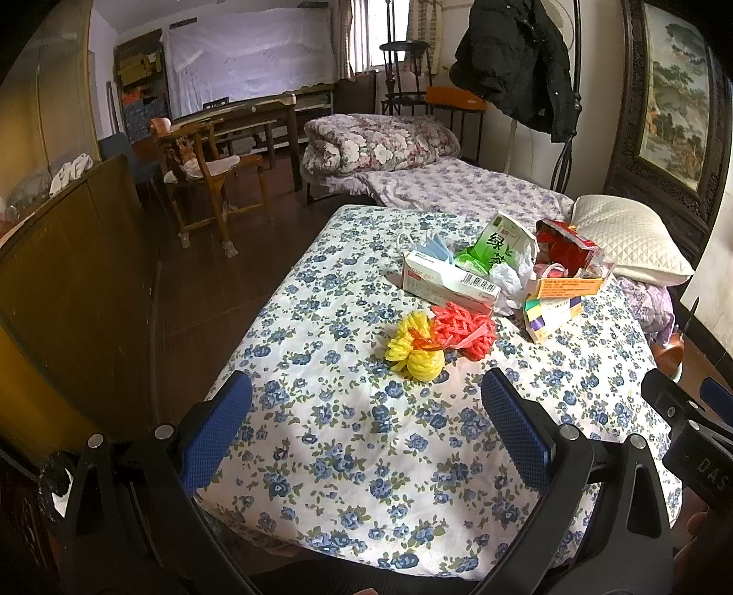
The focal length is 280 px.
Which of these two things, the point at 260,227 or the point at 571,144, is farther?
the point at 260,227

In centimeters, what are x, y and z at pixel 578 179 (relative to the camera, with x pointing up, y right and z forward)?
(59.7, 110.9, 108.8)

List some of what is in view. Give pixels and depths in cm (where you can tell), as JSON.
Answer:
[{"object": "yellow foam net", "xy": [415, 348]}, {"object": "brown cabinet", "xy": [68, 274]}, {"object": "orange box", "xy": [566, 287], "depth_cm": 22.9}, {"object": "floral quilt", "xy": [366, 435], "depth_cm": 19.5}, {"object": "green tea carton", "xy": [501, 242], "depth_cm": 31.2}, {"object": "red snack bag", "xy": [566, 247], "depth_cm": 27.8}]

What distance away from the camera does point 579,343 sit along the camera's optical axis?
0.242m

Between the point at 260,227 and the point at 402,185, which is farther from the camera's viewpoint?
the point at 260,227

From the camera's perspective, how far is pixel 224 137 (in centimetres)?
165.4

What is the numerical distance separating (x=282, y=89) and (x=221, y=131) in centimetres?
166.6

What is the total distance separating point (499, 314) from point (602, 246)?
492 mm

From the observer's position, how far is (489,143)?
1.544 m

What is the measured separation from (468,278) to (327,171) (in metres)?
1.135

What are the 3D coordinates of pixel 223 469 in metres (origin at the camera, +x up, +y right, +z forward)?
(-0.135, -0.111, 0.165)

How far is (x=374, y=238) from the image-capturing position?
1.335 ft

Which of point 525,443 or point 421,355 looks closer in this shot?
point 525,443

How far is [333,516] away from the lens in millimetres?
145

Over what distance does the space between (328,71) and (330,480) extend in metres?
3.713

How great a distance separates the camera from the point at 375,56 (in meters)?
2.225

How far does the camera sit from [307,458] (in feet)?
0.586

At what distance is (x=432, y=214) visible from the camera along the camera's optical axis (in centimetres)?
45.7
